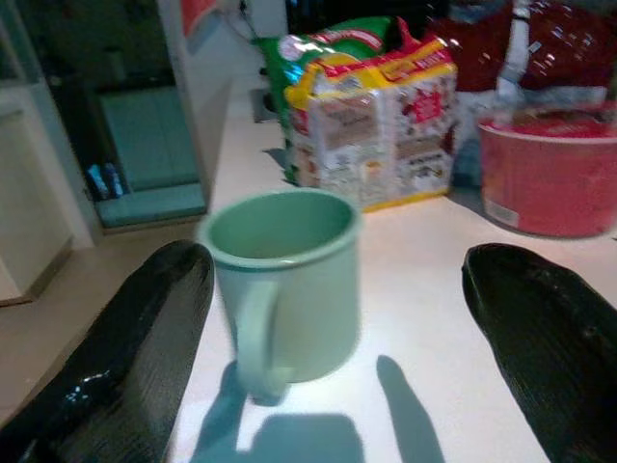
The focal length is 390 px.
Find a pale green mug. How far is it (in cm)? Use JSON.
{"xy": [284, 280], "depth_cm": 16.6}
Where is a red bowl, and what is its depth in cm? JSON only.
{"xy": [549, 174], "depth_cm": 26.8}
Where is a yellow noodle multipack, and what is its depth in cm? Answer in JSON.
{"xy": [376, 120], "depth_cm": 32.0}
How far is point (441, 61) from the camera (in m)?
0.328
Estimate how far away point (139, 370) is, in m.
0.061
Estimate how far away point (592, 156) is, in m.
0.253
